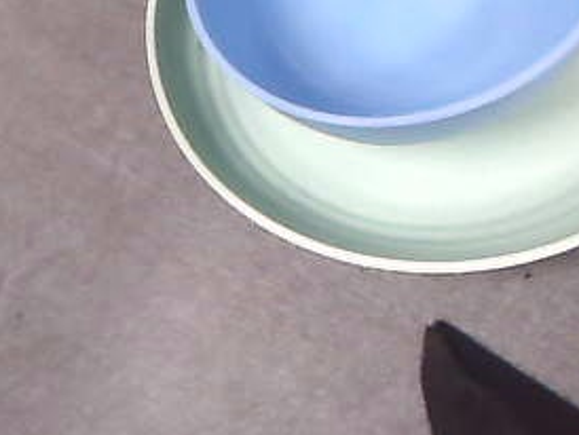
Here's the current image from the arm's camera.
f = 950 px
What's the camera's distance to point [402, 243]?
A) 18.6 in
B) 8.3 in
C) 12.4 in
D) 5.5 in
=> C)
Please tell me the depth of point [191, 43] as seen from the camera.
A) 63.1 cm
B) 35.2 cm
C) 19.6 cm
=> B)
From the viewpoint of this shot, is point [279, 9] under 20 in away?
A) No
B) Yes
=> B)
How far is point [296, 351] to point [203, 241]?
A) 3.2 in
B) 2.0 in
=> B)
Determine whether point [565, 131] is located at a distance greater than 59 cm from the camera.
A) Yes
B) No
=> B)
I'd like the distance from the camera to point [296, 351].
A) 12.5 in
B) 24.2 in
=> A)
